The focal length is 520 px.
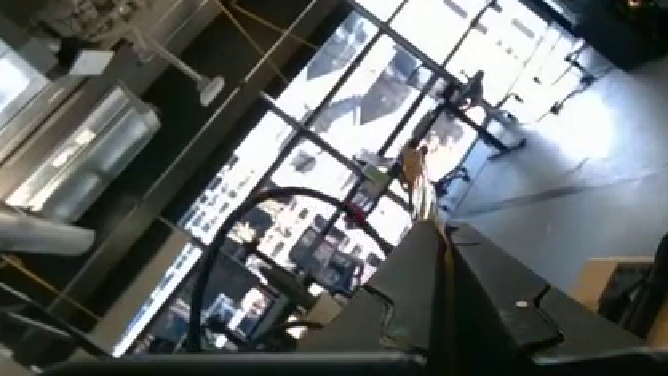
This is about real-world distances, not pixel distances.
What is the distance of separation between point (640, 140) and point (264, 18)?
3032 mm

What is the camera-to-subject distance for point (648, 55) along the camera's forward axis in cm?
295.9

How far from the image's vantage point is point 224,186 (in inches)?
166.27

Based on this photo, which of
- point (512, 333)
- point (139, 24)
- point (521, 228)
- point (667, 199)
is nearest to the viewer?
point (512, 333)

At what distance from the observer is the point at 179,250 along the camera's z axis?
13.567ft

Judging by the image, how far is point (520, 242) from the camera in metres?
3.080

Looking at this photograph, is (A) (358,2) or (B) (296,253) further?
(A) (358,2)

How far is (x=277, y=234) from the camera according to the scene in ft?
12.795

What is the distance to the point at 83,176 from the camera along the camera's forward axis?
3.885 m

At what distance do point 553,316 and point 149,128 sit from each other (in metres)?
4.320

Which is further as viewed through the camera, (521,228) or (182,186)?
(182,186)

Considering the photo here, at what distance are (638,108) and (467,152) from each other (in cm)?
154.9

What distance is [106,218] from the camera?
415.2 cm

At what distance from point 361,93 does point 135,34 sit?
1702 millimetres

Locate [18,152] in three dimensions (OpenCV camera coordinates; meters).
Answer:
(-1.902, -0.220, 3.400)

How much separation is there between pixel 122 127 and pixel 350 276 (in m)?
1.920

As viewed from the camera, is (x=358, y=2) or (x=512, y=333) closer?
(x=512, y=333)

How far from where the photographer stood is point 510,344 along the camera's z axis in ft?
0.207

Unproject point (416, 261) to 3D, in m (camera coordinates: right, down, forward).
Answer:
(0.013, 0.012, 0.084)

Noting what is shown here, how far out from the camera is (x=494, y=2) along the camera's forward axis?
410.4 centimetres

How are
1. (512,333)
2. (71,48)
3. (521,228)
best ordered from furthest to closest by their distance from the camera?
(521,228), (71,48), (512,333)

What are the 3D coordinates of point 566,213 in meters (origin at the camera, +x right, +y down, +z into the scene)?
(1.293, 0.145, 2.765)

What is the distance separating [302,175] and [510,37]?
2044mm
